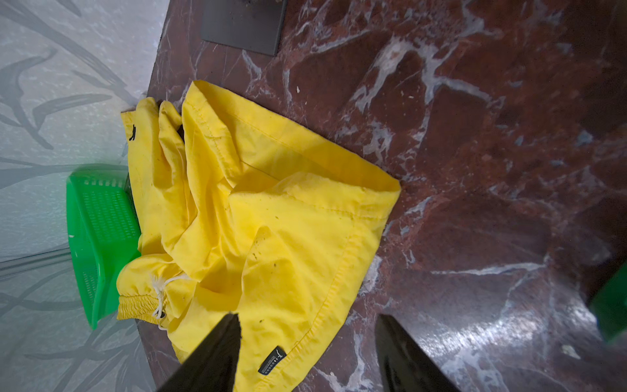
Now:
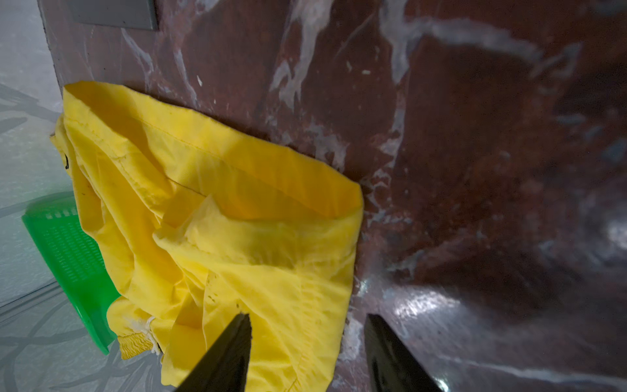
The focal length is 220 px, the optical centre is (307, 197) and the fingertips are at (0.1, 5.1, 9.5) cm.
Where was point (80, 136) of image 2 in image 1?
[188, 116]
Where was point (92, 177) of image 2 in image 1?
[187, 146]
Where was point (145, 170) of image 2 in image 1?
[231, 150]
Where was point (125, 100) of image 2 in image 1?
[226, 100]
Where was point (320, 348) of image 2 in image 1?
[346, 289]
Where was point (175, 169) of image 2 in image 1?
[253, 155]
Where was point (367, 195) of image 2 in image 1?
[400, 165]
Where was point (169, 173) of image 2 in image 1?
[245, 157]
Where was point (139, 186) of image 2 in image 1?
[224, 160]
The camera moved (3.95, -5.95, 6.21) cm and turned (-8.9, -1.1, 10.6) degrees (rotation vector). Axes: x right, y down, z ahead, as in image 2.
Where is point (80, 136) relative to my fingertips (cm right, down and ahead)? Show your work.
In image 1: (188, 116)
Lens distortion: small
Corrected for the turn = (188, 116) rotated by (8.9, 1.1, -10.6) degrees = (169, 101)
Disparity in x = 169 - 80 = 89 px
Pixels from centre = 169 - 307 = -138 px
Depth = (focal length * move right - pixels from centre * move ahead) / disparity = (220 * 3.95 - (-138) * 6.21) / 89 = (869 - (-856.98)) / 89 = 1725.98 / 89 = 19.4 cm
Right of the camera: about -20.1 cm
Down from the camera: about -5.0 cm
Offset = (right, down, depth) - fingertips = (-20.1, -5.0, 19.4) - (0.1, 5.1, 9.5) = (-20.2, -10.1, 9.9) cm
Between the fingers? no
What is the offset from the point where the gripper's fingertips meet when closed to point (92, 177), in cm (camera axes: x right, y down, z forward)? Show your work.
In image 1: (187, 146)
Lens distortion: small
Corrected for the turn = (187, 146) rotated by (8.9, 1.1, -10.6) degrees = (177, 133)
Disparity in x = 177 - 92 = 85 px
Pixels from centre = 177 - 307 = -130 px
Depth = (focal length * move right - pixels from centre * move ahead) / disparity = (220 * 3.95 - (-130) * 6.21) / 85 = (869 - (-807.3)) / 85 = 1676.3 / 85 = 19.7 cm
Right of the camera = (x - centre x) * depth / focal length = (92 - 307) * 19.7 / 220 = -19.3 cm
Down from the camera = (y - centre y) * depth / focal length = (177 - 197) * 19.7 / 220 = -1.8 cm
Offset = (right, down, depth) - fingertips = (-19.3, -1.8, 19.7) - (0.1, 5.1, 9.5) = (-19.4, -6.9, 10.2) cm
Between the fingers? no
